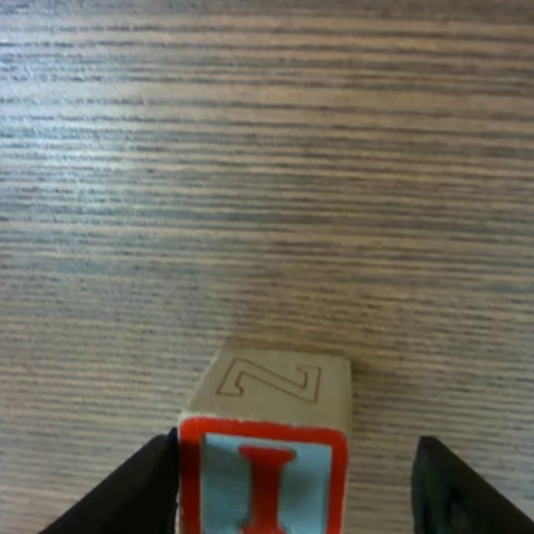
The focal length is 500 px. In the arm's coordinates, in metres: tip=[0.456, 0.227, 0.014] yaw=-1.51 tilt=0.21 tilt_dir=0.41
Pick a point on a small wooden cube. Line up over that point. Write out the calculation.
Small wooden cube: pixel (264, 426)
Where the gripper would land: (295, 460)
Offset right in the image ≈ -0.005 m
Offset up in the image ≈ 0.012 m
Image right, in the arm's axes = (cos(yaw), sin(yaw)) = (cos(-1.51), sin(-1.51)) = (0.061, -0.998)
Image up, in the arm's axes = (-sin(yaw), cos(yaw)) = (0.998, 0.061)
Move = offset right * image right + offset up * image up = -0.005 * (0.061, -0.998) + 0.012 * (0.998, 0.061) = (0.012, 0.006) m
Goal = tip + move = (0.456, 0.227) + (0.012, 0.006) = (0.468, 0.233) m
Distance to move = sqrt(0.012^2 + 0.006^2) = 0.013 m
Lined up before moving (within 0.02 m)? 0.013 < 0.02, so yes
